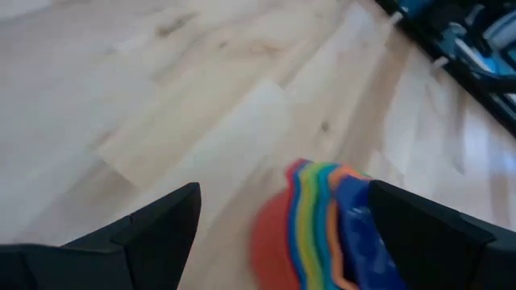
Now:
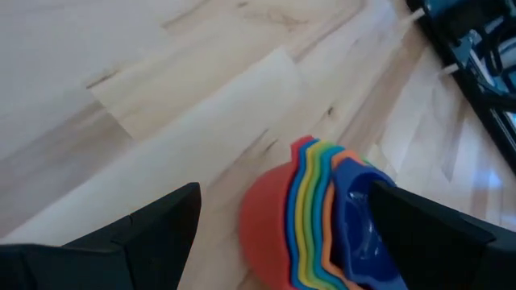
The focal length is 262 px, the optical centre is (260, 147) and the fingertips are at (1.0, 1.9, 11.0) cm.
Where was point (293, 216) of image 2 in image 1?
[295, 239]
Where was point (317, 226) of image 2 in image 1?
[322, 245]
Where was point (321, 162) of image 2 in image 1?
[317, 182]
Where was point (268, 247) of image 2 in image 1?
[279, 274]
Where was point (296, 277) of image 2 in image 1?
out of view
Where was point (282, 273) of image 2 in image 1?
out of view
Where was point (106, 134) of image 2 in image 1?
[113, 189]
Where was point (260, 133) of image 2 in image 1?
[259, 161]
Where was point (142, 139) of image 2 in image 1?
[146, 187]
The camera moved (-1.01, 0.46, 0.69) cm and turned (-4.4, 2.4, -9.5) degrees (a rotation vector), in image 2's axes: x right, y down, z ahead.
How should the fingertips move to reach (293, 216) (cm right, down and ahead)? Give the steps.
In image 1: (295, 239)
Lens distortion: small
Without the rotation = (295, 239) rotated by (4.4, -2.4, 9.5) degrees = (270, 220)
Shift in x = 270 - 293 = -23 px
Pixels from centre = 270 - 260 = 10 px
Depth = (focal length · move right - pixels from centre · move ahead) / shift = (262 · (-1.01) - 10 · 0.69) / (-23) = (-264.62 - 6.9) / (-23) = -271.52 / (-23) = 11.8 cm
Right of the camera = (x - centre x) · depth / focal length = (293 - 260) · 11.8 / 262 = 1.5 cm
Down from the camera = (y - centre y) · depth / focal length = (216 - 147) · 11.8 / 262 = 3.1 cm
Offset = (right, down, depth) - fingertips = (1.5, 3.1, 11.8) - (1.0, 1.9, 11.0) = (0.5, 1.2, 0.8) cm
Would the fingertips close on that exact spot? maybe
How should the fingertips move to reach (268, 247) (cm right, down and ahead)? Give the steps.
In image 1: (279, 274)
Lens distortion: small
Without the rotation = (279, 274) rotated by (4.4, -2.4, 9.5) degrees = (249, 250)
Shift in x = 249 - 268 = -19 px
Pixels from centre = 249 - 260 = -11 px
Depth = (focal length · move right - pixels from centre · move ahead) / shift = (262 · (-1.01) - (-11) · 0.69) / (-19) = (-264.62 - (-7.59)) / (-19) = -257.03 / (-19) = 13.5 cm
Right of the camera = (x - centre x) · depth / focal length = (268 - 260) · 13.5 / 262 = 0.4 cm
Down from the camera = (y - centre y) · depth / focal length = (247 - 147) · 13.5 / 262 = 5.2 cm
Offset = (right, down, depth) - fingertips = (0.4, 5.2, 13.5) - (1.0, 1.9, 11.0) = (-0.6, 3.3, 2.5) cm
Would the fingertips close on that exact spot? no
